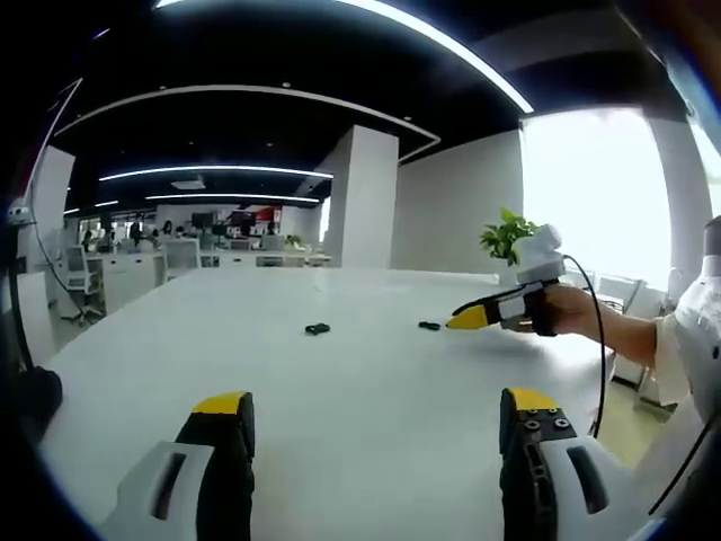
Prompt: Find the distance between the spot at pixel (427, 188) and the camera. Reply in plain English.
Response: Measured from the camera, the spot at pixel (427, 188) is 11.2 feet away.

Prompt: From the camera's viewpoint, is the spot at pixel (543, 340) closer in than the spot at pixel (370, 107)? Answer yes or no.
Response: Yes.

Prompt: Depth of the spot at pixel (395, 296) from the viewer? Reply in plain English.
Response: Relative to the camera, the spot at pixel (395, 296) sits at a depth of 1.8 feet.

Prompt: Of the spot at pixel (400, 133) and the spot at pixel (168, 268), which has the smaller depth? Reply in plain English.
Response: Depth-wise, of the spot at pixel (400, 133) and the spot at pixel (168, 268), the nearer is the spot at pixel (168, 268).

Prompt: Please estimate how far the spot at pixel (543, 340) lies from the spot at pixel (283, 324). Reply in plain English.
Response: The spot at pixel (283, 324) lies at a distance from the spot at pixel (543, 340) of about 1.3 feet.

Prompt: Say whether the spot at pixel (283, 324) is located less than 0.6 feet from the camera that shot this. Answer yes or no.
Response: No.

